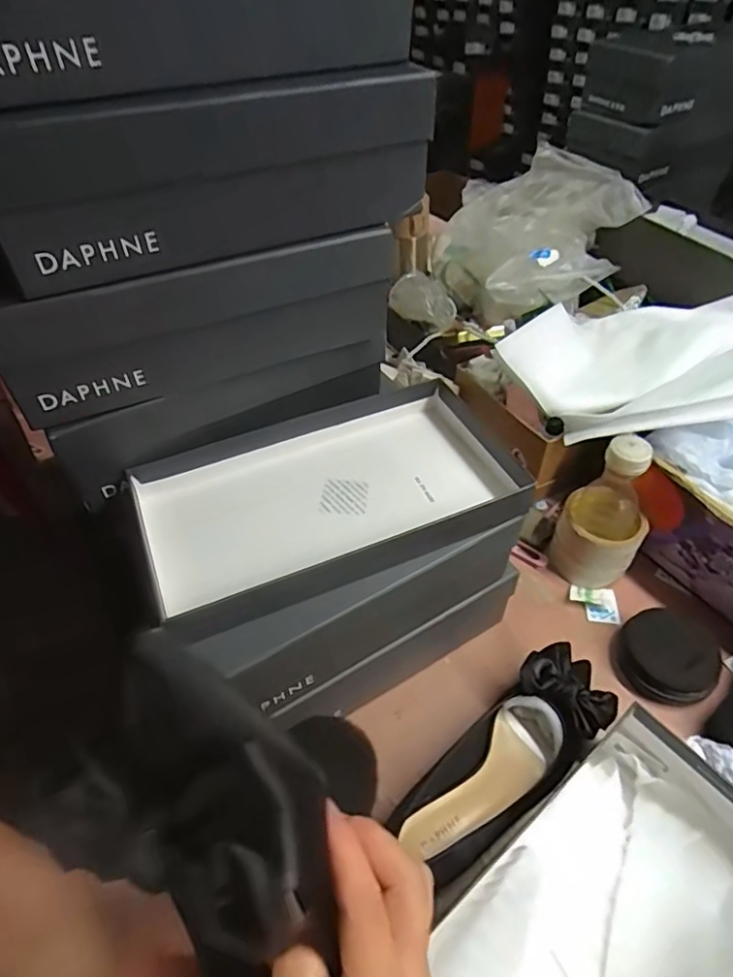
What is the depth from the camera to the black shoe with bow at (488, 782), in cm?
48.6
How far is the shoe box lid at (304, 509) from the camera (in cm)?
47.6
